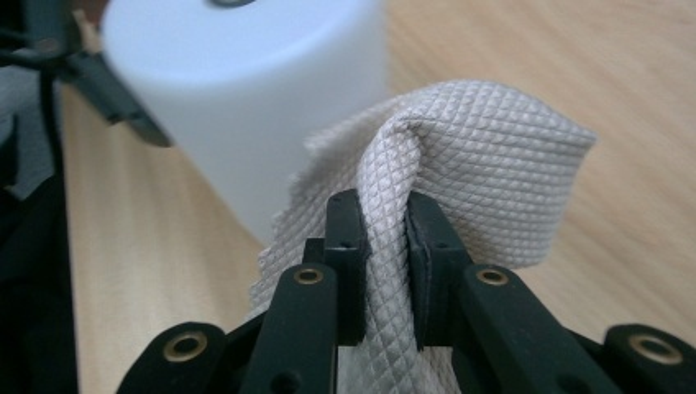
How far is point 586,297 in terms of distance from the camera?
15.8 cm

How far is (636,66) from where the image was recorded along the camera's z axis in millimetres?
220

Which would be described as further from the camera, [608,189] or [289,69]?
[608,189]

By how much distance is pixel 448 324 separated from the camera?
74mm

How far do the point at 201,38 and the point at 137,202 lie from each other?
162 millimetres

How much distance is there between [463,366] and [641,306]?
0.448ft

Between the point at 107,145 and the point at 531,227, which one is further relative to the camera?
the point at 107,145

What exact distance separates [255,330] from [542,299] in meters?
0.143

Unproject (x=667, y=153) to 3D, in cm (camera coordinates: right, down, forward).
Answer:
(16.9, -2.3, 18.7)

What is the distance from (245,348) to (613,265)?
0.565 feet

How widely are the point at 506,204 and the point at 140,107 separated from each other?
0.131 metres

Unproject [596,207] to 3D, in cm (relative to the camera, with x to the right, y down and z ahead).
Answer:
(12.5, 0.6, 17.8)

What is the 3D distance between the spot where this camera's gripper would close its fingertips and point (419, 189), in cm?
1.6

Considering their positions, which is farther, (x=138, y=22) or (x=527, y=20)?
(x=527, y=20)

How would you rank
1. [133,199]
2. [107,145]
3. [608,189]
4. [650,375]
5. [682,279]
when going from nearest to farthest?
[650,375], [682,279], [608,189], [133,199], [107,145]

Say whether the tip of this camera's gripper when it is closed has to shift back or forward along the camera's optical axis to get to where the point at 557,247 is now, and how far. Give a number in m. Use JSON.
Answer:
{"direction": "forward", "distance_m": 0.058}

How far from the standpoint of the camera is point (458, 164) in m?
0.098

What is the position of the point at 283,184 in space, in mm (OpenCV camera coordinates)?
(-20, -4, 110)

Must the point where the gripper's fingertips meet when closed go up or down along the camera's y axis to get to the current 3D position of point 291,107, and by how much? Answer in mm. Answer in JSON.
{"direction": "up", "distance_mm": 32}

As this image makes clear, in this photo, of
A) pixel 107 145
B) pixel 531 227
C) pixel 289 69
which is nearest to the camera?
pixel 289 69

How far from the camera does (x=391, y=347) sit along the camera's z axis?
76 millimetres

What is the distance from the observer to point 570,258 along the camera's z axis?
16.7cm

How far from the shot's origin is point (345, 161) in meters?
0.099

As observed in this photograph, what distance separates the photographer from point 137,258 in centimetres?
20.0

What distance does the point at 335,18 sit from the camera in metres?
0.093

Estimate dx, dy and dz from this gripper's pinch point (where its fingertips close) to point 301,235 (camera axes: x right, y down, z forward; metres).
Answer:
(-0.024, 0.006, 0.002)

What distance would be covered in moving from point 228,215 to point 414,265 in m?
0.150
